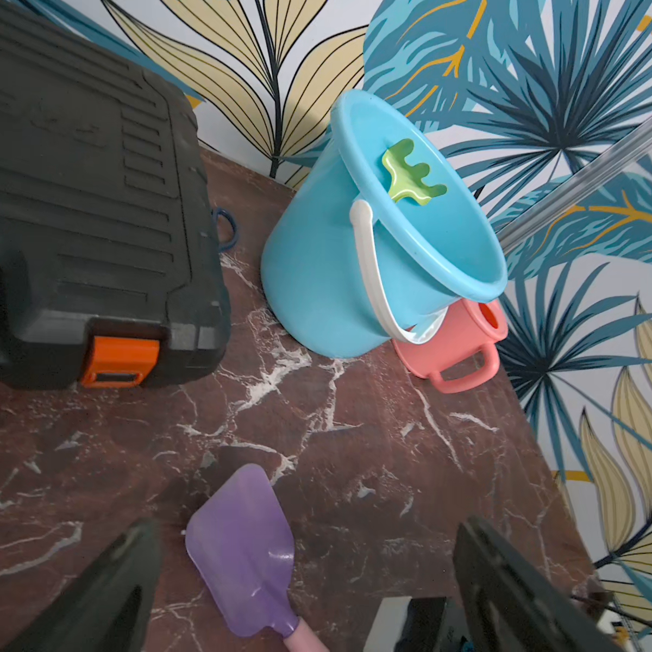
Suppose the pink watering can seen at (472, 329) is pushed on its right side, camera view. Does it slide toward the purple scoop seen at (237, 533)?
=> yes
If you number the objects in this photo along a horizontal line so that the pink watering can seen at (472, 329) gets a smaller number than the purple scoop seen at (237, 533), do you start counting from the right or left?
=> right
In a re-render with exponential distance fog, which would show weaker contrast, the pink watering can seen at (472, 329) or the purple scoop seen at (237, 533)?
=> the pink watering can
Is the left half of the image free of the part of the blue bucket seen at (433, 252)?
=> yes
